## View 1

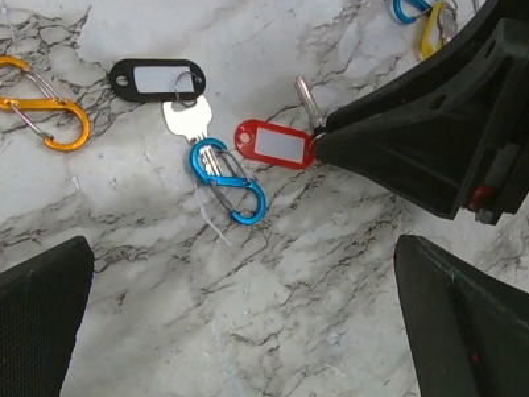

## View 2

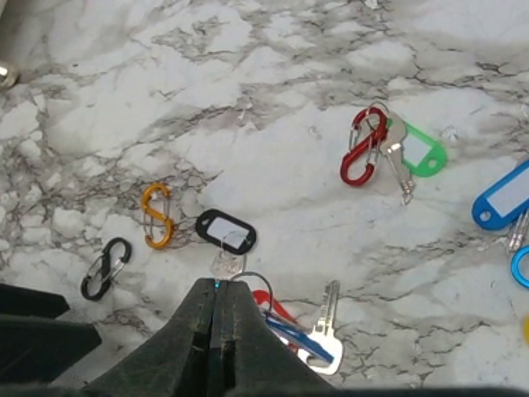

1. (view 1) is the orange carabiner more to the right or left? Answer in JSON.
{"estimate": "left"}
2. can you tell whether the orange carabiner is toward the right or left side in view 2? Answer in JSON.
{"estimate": "left"}
